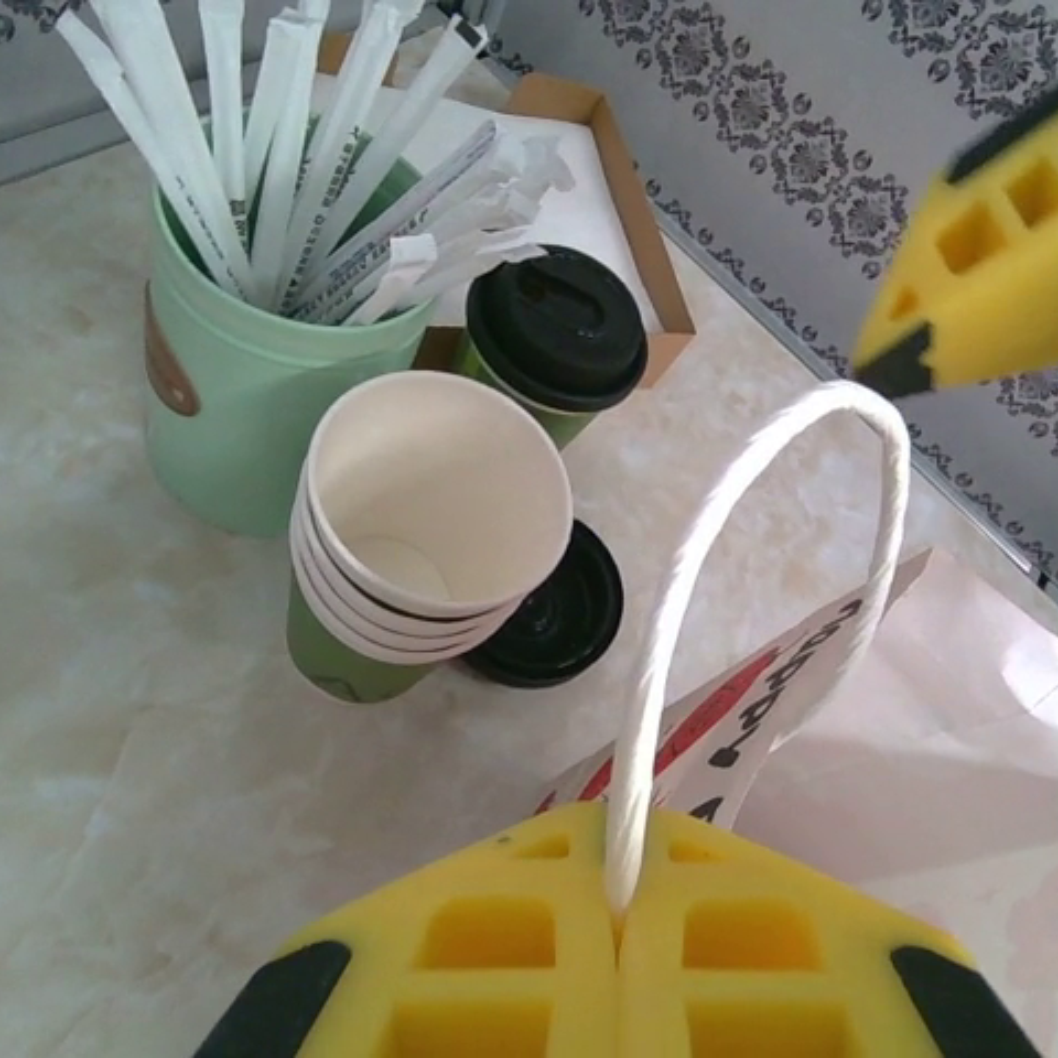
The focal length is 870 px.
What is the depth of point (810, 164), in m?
0.640
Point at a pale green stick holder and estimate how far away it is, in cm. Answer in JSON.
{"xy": [232, 375], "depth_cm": 30.9}
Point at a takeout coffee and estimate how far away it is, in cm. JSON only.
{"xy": [558, 331], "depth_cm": 38.3}
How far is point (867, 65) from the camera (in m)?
0.580
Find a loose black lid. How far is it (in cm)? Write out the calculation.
Location: (563, 613)
Opposite edges: (507, 685), (613, 559)
Size in the image = √((613 − 507)² + (685 − 559)²) = 165 px
Real size ≈ 8.4 cm
Depth = focal length × real size / size in the image = 870 × 8.4 / 165 = 44.3 cm
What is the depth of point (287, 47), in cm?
30.2
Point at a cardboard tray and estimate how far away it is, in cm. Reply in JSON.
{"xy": [640, 210], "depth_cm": 56.5}
